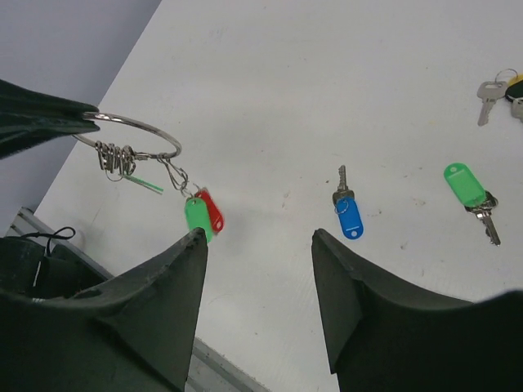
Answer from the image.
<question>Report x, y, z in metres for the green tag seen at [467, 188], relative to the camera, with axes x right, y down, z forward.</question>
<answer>(0.197, -0.010, 0.303)</answer>
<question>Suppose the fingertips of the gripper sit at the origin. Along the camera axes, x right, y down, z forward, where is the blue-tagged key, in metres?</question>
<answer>(0.093, -0.007, 0.202)</answer>
